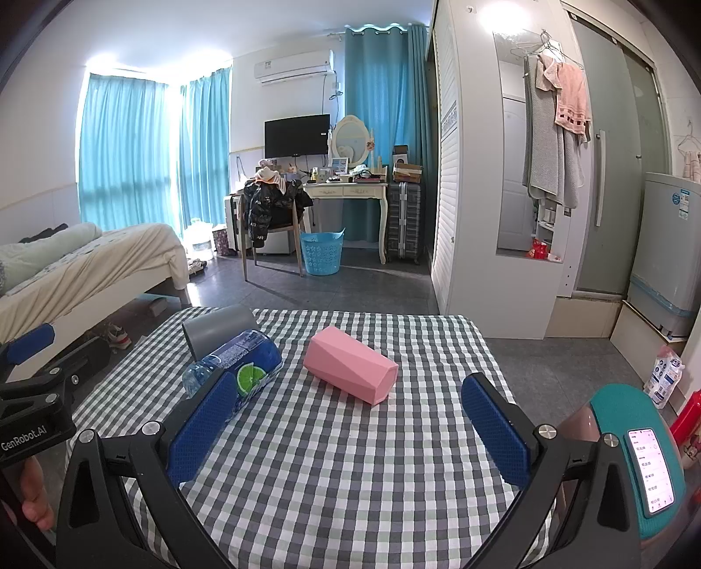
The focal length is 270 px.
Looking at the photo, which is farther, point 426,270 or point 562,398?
point 426,270

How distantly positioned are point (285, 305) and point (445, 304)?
0.963 metres

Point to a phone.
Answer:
(649, 464)

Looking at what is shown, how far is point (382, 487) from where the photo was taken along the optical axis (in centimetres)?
19.1

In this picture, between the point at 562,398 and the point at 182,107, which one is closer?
the point at 562,398

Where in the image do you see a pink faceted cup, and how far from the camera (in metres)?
(350, 369), 0.281 metres

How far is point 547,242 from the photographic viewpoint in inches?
39.95

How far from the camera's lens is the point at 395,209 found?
7.222 ft

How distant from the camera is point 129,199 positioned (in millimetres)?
2254

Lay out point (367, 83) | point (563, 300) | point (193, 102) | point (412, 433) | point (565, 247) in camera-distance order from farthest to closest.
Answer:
point (193, 102) → point (367, 83) → point (563, 300) → point (565, 247) → point (412, 433)

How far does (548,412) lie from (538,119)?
1213 millimetres

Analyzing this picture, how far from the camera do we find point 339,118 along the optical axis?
7.578 ft

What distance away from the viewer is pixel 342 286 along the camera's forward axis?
6.391 ft

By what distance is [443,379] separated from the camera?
1.039 ft

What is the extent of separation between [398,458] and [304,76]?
3190 mm

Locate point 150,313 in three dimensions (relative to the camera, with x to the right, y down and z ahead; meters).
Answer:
(-1.387, 0.136, 1.498)

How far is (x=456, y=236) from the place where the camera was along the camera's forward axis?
1.093 meters

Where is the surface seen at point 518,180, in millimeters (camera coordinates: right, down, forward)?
(738, -493, 940)

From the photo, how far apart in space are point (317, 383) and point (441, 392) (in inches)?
6.01
